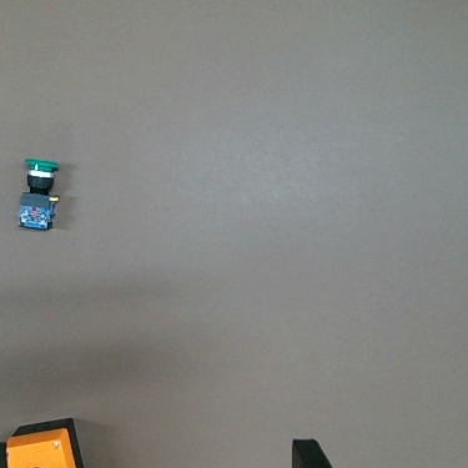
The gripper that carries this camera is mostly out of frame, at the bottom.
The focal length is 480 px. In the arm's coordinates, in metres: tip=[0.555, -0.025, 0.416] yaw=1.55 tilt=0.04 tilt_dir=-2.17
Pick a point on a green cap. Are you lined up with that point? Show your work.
Green cap: pixel (36, 165)
Going straight down, the gripper lands at: (182, 290)
Gap right in the image ≈ -0.162 m
Gap up in the image ≈ 0.148 m
Image right, in the arm's axes = (cos(yaw), sin(yaw)) = (cos(1.55), sin(1.55)) = (0.021, 1.000)
Image up, in the arm's axes = (-sin(yaw), cos(yaw)) = (-1.000, 0.021)
Move = gap right × image right + gap up × image up = -0.162 × (0.021, 1.000) + 0.148 × (-1.000, 0.021) = (-0.151, -0.159) m
Target = tip + move = (0.555, -0.025) + (-0.151, -0.159) = (0.404, -0.184) m
Length of the move = √((-0.151)² + (-0.159)²) = 0.219 m
Lined up (within 0.02 m)? 0.219 ≥ 0.02, so no
